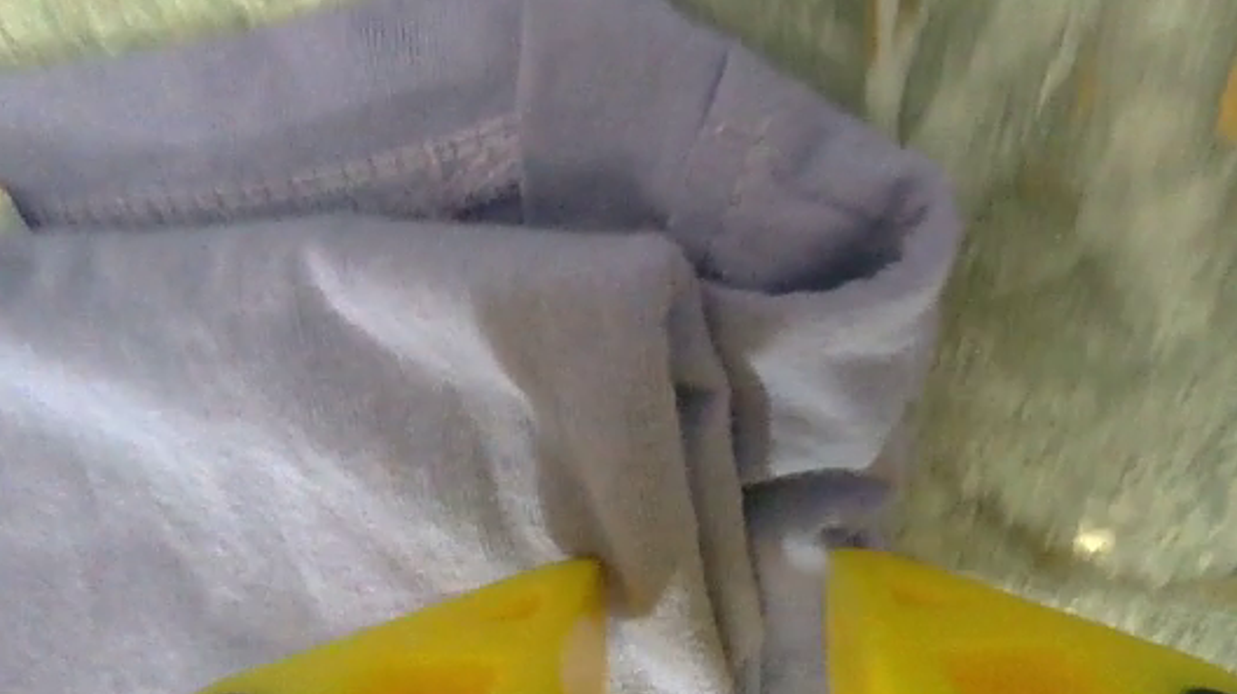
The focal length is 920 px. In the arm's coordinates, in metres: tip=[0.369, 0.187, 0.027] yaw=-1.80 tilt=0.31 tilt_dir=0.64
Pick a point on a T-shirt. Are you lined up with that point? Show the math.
T-shirt: at (307, 393)
Spot straight below the gripper: (717, 598)
Offset right in the picture ≈ -0.041 m
Offset up in the picture ≈ 0.022 m
Picture right, in the arm's axes = (cos(yaw), sin(yaw)) = (cos(-1.80), sin(-1.80)) = (-0.227, -0.974)
Picture up, in the arm's axes = (-sin(yaw), cos(yaw)) = (0.974, -0.227)
Move = offset right · picture right + offset up · picture up = -0.041 · (-0.227, -0.974) + 0.022 · (0.974, -0.227) = (0.031, 0.035) m
Target = tip + move = (0.369, 0.187) + (0.031, 0.035) = (0.400, 0.222) m
Length of the move = √(0.031² + 0.035²) = 0.047 m
Lined up (within 0.02 m)? 0.047 ≥ 0.02, so no
